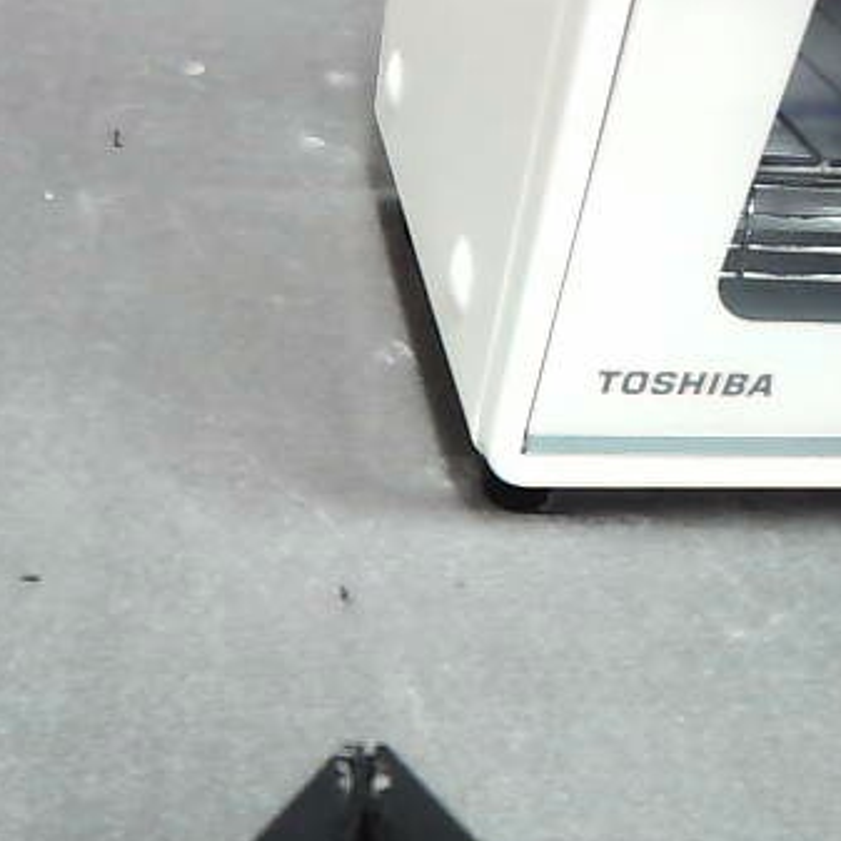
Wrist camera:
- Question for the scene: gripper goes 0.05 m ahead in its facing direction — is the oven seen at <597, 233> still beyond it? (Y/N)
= Y
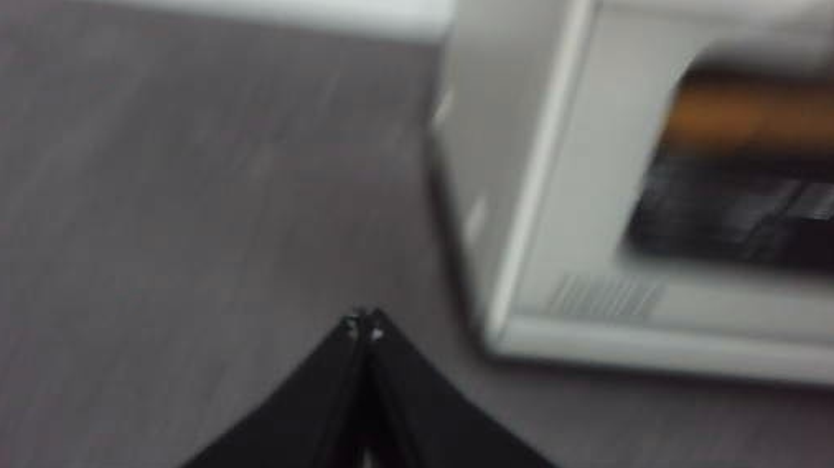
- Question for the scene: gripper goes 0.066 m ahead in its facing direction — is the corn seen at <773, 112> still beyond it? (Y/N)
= Y
